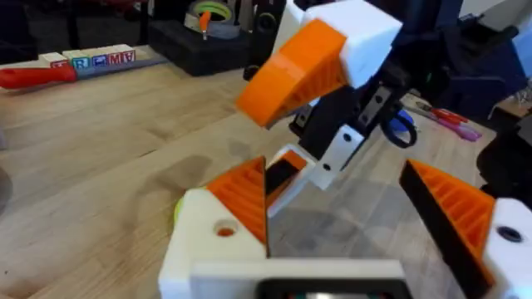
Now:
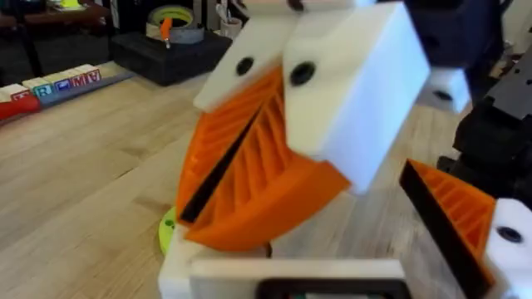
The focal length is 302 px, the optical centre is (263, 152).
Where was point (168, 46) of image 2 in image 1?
[205, 38]
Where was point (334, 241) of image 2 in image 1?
[344, 251]
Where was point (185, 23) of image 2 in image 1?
[223, 19]
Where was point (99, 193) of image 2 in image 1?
[122, 168]
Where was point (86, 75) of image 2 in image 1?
[122, 55]
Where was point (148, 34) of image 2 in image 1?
[186, 24]
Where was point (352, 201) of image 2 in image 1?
[366, 215]
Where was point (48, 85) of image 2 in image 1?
[86, 58]
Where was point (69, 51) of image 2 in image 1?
[101, 31]
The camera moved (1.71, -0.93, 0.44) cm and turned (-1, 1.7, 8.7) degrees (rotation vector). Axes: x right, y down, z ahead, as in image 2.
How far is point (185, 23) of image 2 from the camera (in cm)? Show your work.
In image 1: (223, 19)
Lens distortion: small
Corrected for the turn = (223, 19) rotated by (1, -1.7, -8.7) degrees = (193, 20)
Shift in x = 193 - 185 = 8 px, too small to triangulate
Depth ≈ 70.0 cm
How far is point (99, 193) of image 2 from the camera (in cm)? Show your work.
In image 1: (122, 168)
Lens distortion: small
Corrected for the turn = (122, 168) rotated by (1, -1.7, -8.7) degrees = (115, 185)
Shift in x = 115 - 99 = 16 px
Pixels from centre = 115 - 263 = -148 px
Depth = (focal length · move right - pixels from centre · move ahead) / shift = (302 · 1.71 - (-148) · 0.44) / 16 = (516.42 - (-65.12)) / 16 = 581.54 / 16 = 36.3 cm
